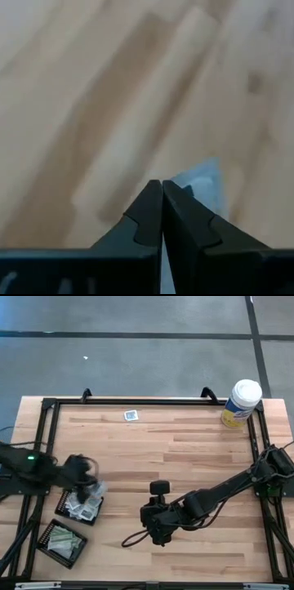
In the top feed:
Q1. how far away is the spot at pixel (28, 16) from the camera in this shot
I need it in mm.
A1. 257

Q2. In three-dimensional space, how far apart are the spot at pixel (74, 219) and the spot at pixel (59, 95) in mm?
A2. 113

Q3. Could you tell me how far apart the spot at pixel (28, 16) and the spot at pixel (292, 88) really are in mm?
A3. 314

